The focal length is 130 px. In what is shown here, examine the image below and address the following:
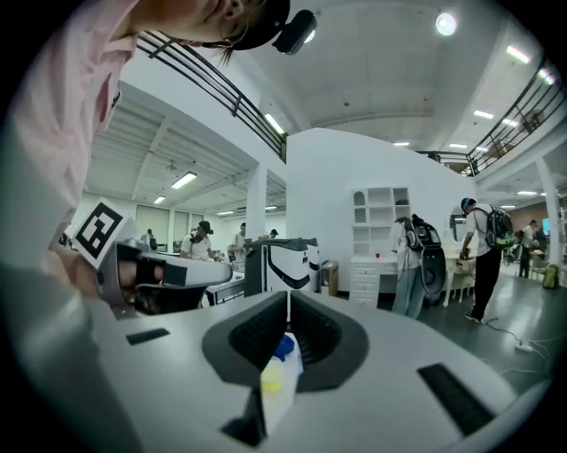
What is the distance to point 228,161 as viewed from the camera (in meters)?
2.39

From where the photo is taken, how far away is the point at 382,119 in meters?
3.91

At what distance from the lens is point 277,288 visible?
3.928 feet

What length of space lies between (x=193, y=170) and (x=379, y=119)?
22.354 feet

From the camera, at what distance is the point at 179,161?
2.07 m

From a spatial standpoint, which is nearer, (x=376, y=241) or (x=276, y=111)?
(x=376, y=241)

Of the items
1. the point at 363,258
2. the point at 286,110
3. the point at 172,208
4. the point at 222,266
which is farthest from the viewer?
the point at 172,208

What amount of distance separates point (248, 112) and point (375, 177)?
2683mm

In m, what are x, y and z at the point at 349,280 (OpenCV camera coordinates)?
(1.032, 0.959, 2.088)

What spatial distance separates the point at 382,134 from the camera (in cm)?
464.9

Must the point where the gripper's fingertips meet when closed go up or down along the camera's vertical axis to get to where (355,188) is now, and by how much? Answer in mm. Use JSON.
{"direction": "up", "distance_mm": 646}

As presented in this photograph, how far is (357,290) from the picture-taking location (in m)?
1.56

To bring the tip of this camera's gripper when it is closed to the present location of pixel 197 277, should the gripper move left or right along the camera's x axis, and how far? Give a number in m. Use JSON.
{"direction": "left", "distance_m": 0.083}

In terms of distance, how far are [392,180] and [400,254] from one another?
141.5 centimetres

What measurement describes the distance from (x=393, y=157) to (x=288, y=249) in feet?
8.24

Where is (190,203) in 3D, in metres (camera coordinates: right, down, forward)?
(-3.925, -0.824, 4.561)

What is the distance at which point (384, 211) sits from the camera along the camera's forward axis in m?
1.84

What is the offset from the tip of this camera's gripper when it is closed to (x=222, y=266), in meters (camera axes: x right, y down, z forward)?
(-0.069, -0.005, 0.031)

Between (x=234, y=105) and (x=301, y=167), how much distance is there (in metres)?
1.77

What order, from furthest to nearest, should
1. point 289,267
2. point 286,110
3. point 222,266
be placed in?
1. point 286,110
2. point 289,267
3. point 222,266

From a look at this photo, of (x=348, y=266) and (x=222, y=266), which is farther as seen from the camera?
(x=348, y=266)

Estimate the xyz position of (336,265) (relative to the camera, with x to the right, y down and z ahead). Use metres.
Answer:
(0.727, 0.645, 1.965)

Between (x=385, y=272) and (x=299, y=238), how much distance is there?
1.21 m

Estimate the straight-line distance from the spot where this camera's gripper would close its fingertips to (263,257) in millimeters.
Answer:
1261

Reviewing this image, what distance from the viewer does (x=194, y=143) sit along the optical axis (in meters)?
1.72

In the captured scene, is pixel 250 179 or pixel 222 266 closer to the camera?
pixel 222 266

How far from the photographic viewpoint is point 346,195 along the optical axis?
2251mm
